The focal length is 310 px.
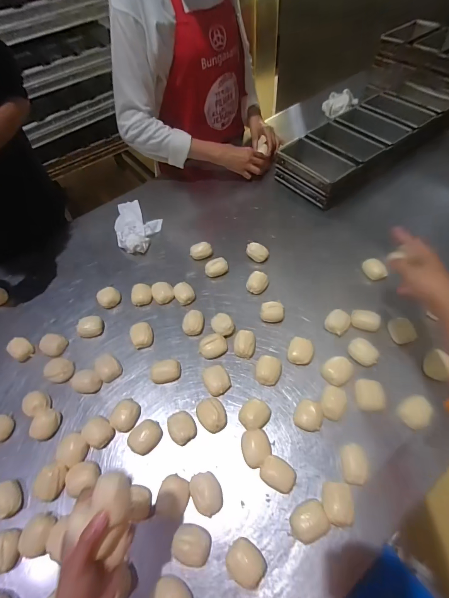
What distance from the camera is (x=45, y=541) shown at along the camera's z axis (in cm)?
50.5

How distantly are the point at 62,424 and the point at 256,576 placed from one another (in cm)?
42.3

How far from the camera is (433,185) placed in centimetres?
93.2

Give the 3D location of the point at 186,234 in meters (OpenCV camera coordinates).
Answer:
(-0.145, -0.244, 1.154)

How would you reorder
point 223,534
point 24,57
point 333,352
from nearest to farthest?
point 223,534
point 333,352
point 24,57

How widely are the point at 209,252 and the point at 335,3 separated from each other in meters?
1.673

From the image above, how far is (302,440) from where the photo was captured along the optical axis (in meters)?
0.558

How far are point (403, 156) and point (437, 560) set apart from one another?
1.377 m

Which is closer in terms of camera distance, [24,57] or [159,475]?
[159,475]

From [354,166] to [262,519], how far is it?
2.828 ft

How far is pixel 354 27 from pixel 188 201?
1339mm

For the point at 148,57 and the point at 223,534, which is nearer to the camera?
the point at 223,534

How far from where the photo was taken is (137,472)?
545 mm

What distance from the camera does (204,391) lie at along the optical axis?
2.045 feet

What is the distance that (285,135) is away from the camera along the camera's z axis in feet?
3.746

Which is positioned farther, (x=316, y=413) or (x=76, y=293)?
(x=76, y=293)

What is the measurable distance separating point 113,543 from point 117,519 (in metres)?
0.027

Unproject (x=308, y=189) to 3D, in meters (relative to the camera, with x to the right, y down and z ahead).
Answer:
(0.247, -0.323, 0.902)

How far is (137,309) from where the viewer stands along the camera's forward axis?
742mm

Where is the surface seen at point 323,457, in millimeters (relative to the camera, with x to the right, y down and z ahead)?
(175, 280, 540)

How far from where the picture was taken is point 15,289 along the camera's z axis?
796mm

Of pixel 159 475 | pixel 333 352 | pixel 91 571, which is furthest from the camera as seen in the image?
pixel 333 352

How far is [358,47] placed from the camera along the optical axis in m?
1.561
